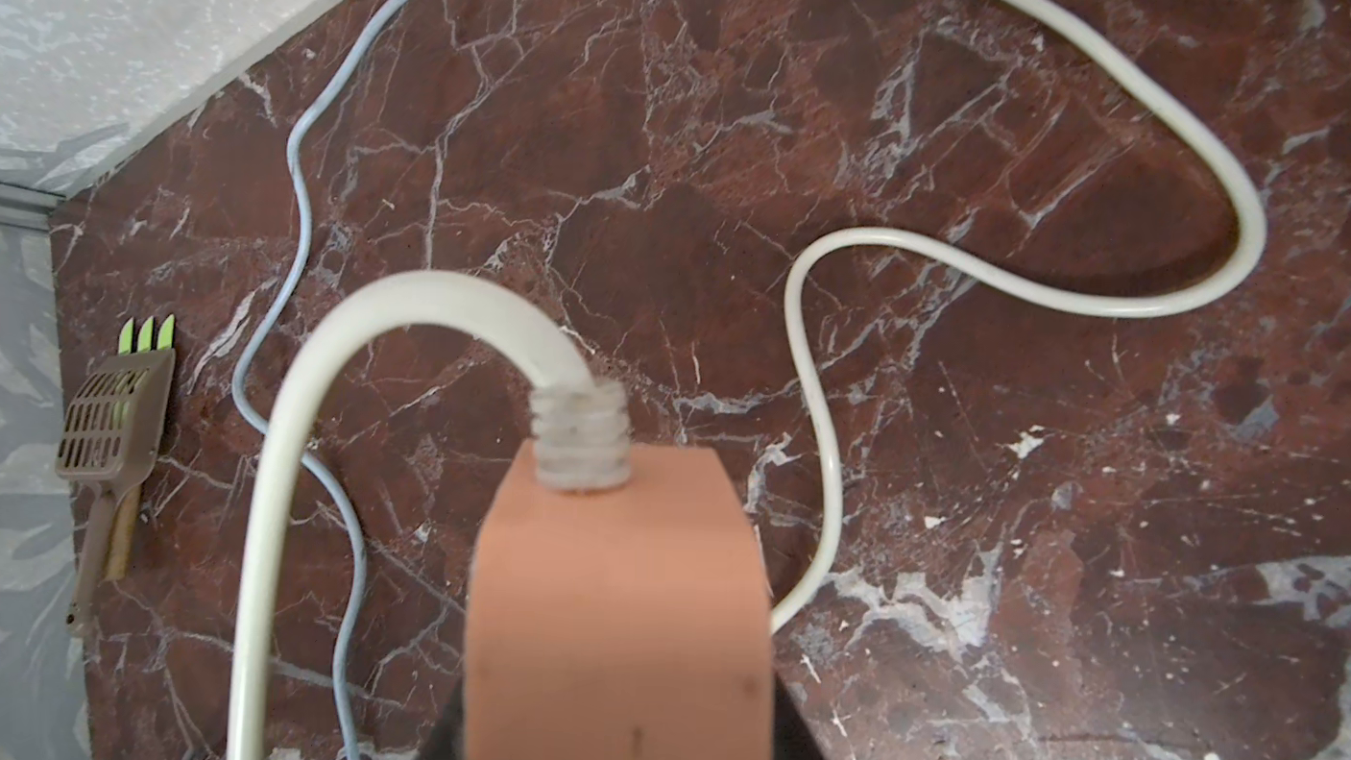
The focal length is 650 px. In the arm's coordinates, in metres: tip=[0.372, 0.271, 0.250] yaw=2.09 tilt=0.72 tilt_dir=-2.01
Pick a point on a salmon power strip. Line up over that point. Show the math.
Salmon power strip: pixel (612, 597)
Spot straight below the gripper: (617, 669)
Offset right in the image ≈ 0.011 m
Offset up in the image ≈ 0.018 m
Image right, in the arm's axes = (cos(yaw), sin(yaw)) = (cos(2.09), sin(2.09)) = (-0.496, 0.868)
Image up, in the arm's axes = (-sin(yaw), cos(yaw)) = (-0.868, -0.496)
Move = offset right × image right + offset up × image up = 0.011 × (-0.496, 0.868) + 0.018 × (-0.868, -0.496) = (-0.021, 0.001) m
Goal = tip + move = (0.372, 0.271) + (-0.021, 0.001) = (0.351, 0.272) m
Length of the move = √((-0.021)² + 0.001²) = 0.021 m
Lined up already (within 0.02 m)? 0.021 ≥ 0.02, so no
